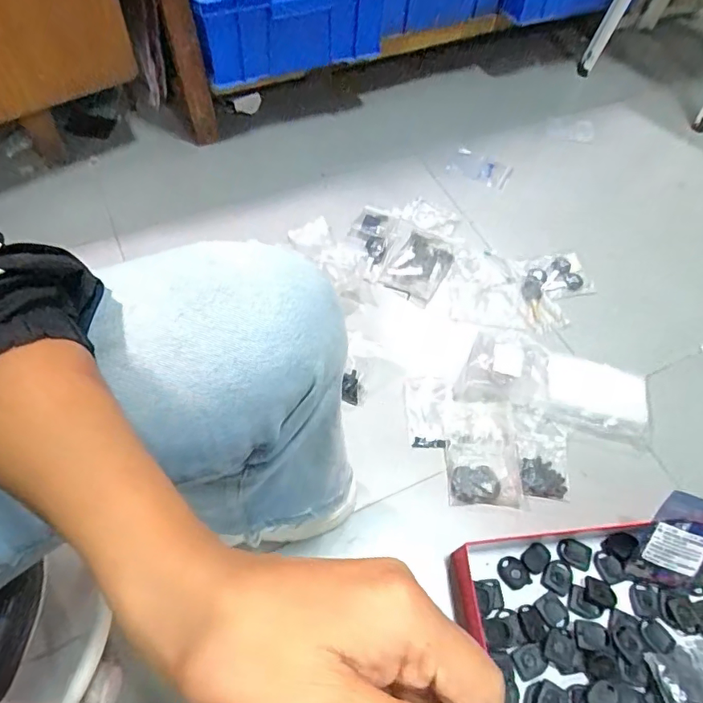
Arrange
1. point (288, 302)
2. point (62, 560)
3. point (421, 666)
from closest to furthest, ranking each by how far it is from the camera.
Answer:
point (421, 666) → point (288, 302) → point (62, 560)

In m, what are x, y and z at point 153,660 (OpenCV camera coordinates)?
(-0.059, 0.092, 0.146)

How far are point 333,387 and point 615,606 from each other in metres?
0.526

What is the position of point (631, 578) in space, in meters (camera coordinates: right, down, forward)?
(0.339, 0.275, 0.608)

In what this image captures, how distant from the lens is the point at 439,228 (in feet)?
2.929

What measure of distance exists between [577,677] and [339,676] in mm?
560

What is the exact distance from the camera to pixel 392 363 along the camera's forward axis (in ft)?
2.522

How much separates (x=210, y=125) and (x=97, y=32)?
293 mm

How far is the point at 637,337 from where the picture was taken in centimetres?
80.3

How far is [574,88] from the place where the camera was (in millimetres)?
1161

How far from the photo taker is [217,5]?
2.609 feet

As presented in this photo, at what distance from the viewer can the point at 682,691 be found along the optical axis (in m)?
0.531

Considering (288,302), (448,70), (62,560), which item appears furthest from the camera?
(448,70)

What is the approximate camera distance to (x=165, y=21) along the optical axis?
0.788m

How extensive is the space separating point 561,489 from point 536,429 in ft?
0.291

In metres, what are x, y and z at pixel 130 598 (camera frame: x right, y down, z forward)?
(-0.069, 0.077, 0.154)

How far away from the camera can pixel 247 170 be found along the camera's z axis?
1.000 meters

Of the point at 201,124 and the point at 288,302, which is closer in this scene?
the point at 288,302

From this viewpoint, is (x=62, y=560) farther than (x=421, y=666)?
Yes

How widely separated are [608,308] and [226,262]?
0.750 metres

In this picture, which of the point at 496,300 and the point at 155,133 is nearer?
the point at 496,300

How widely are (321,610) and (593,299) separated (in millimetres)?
812

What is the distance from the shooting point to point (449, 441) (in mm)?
693
